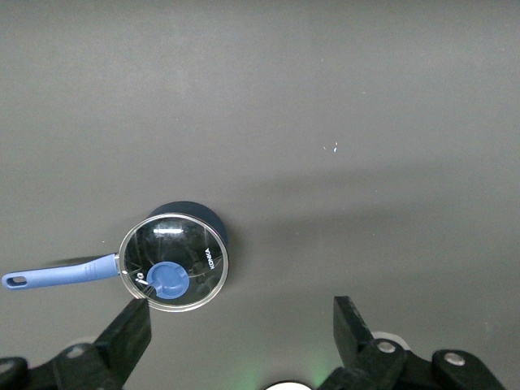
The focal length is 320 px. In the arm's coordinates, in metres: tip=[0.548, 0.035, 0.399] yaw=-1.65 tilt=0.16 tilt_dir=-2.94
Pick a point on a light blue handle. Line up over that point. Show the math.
Light blue handle: at (100, 268)
Spot straight below the gripper: (245, 178)
Error right in the image ≈ -0.239 m
Error up in the image ≈ -0.128 m
Image right, in the arm's axes = (cos(yaw), sin(yaw)) = (cos(-1.65), sin(-1.65)) = (-0.079, -0.997)
Image up, in the arm's axes = (-sin(yaw), cos(yaw)) = (0.997, -0.079)
Move = error right × image right + error up × image up = -0.239 × (-0.079, -0.997) + (-0.128) × (0.997, -0.079) = (-0.109, 0.248) m
Target = tip + move = (0.548, 0.035) + (-0.109, 0.248) = (0.439, 0.283) m
Length of the move = √((-0.109)² + 0.248²) = 0.271 m
Already lined up (within 0.02 m)? 0.271 ≥ 0.02, so no
